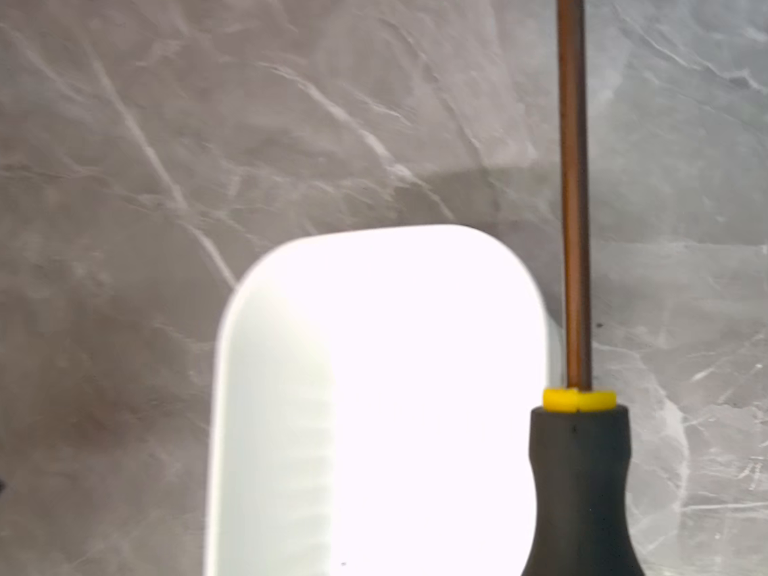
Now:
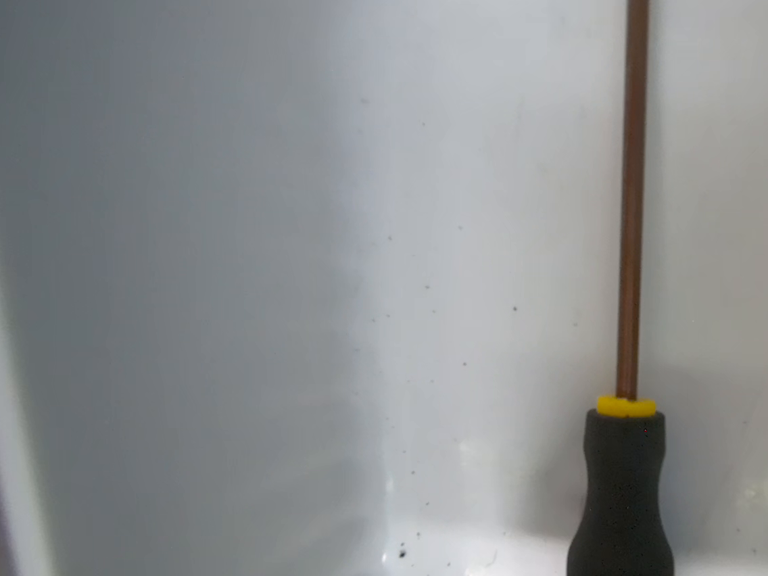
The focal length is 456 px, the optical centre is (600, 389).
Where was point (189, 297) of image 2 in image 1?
[271, 437]
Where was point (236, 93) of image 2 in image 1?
[297, 366]
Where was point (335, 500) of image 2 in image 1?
[316, 524]
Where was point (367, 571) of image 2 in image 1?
[327, 564]
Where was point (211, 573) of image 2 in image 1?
[261, 542]
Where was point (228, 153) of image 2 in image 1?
[291, 387]
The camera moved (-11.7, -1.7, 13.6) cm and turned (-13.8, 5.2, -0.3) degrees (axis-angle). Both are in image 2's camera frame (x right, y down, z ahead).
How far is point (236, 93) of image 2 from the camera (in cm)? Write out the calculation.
Match in image 1: (297, 366)
Lens distortion: small, but non-square pixels can throw off triangulation
Depth by eye ≈ 8.5 cm
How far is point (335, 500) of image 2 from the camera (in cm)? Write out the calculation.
Match in image 1: (316, 524)
Lens distortion: small, but non-square pixels can throw off triangulation
Depth by eye ≈ 11.6 cm
